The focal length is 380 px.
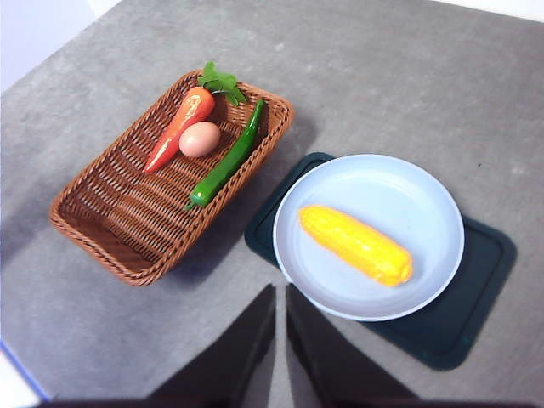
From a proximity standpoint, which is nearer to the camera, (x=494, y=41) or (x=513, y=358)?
(x=513, y=358)

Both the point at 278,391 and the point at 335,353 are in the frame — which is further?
the point at 278,391

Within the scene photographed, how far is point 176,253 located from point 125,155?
7.58 inches

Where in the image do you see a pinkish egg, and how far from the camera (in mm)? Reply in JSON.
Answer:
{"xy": [200, 138], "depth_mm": 506}

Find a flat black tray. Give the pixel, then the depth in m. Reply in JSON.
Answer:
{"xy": [476, 290], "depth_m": 0.388}

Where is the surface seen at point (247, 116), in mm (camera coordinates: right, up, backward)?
(-44, 123, -541)

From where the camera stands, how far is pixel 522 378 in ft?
1.128

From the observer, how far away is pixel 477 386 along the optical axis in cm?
34.7

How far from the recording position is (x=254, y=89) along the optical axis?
517 millimetres

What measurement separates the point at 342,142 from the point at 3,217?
19.77 inches

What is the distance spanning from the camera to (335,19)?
0.671 meters

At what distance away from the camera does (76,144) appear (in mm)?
620

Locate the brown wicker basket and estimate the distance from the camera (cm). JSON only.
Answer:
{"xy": [103, 230], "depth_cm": 49.2}

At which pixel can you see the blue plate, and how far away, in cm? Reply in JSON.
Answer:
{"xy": [399, 188], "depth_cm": 45.2}

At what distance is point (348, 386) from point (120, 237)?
0.476 metres

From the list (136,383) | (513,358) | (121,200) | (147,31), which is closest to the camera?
(513,358)

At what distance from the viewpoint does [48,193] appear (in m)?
0.572

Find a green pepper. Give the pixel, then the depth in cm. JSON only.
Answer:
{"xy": [225, 166], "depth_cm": 48.7}

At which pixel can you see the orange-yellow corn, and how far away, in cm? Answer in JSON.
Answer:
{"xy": [354, 243], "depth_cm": 38.8}

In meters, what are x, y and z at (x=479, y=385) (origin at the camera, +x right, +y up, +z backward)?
(0.182, -0.165, -0.347)

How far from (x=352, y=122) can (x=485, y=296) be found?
278 mm

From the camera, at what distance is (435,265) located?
397 mm

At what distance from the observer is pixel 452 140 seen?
1.618 feet
